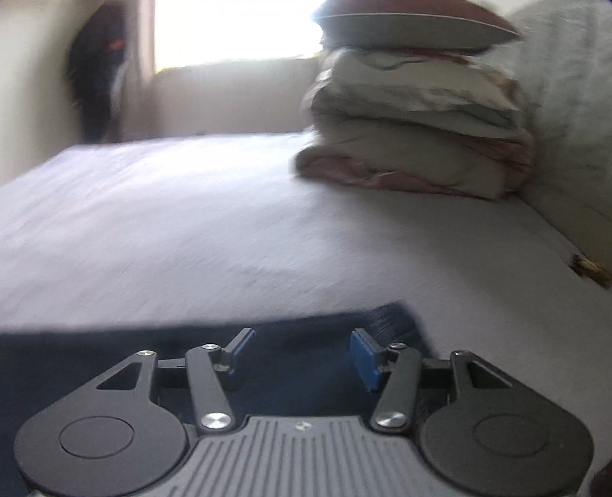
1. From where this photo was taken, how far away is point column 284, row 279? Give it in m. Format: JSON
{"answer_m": 0.292}
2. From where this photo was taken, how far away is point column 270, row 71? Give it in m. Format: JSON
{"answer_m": 1.880}
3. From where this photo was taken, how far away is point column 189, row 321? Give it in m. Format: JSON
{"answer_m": 0.235}
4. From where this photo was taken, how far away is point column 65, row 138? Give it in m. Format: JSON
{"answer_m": 1.588}
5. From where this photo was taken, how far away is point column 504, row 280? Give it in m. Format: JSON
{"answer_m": 0.288}
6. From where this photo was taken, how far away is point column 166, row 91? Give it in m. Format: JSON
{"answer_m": 1.936}
